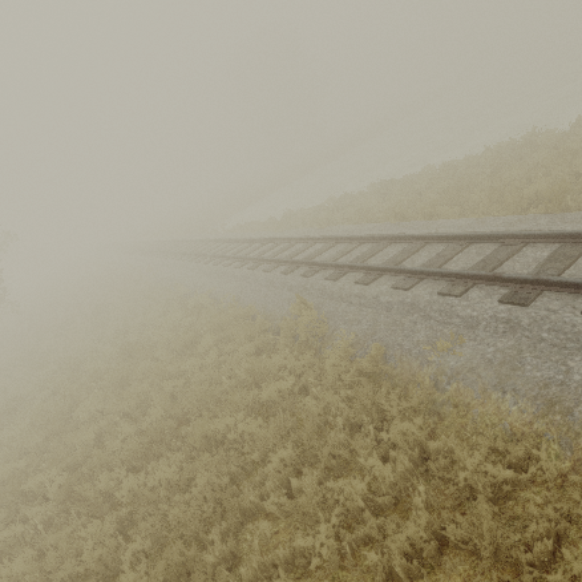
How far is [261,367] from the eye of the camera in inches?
323

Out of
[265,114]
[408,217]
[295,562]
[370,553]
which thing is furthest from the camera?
[265,114]

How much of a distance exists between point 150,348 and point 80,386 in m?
2.08

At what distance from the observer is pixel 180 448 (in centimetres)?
764

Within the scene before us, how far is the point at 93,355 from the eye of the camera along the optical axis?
44.3 ft

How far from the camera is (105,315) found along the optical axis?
1894 centimetres

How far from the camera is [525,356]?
5.38 m

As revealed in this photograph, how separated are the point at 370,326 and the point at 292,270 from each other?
5.01 m

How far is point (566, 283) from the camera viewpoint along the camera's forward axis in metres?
5.88

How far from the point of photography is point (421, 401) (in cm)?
598

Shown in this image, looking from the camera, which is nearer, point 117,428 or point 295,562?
point 295,562

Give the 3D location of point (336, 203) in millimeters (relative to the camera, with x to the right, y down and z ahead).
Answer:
(2073, -3801, 19294)

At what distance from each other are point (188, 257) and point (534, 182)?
16.0 metres

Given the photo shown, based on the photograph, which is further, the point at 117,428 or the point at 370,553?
the point at 117,428

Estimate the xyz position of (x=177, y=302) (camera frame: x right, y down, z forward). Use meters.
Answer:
(-4.10, 0.47, 15.62)

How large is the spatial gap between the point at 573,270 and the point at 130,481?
25.1 feet

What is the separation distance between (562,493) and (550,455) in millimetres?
412

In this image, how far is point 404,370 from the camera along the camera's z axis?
21.3ft

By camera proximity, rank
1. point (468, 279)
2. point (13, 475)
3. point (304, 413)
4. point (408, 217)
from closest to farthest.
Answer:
point (304, 413) → point (468, 279) → point (13, 475) → point (408, 217)

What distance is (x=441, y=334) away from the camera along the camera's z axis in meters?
6.66

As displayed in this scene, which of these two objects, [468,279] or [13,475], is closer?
[468,279]
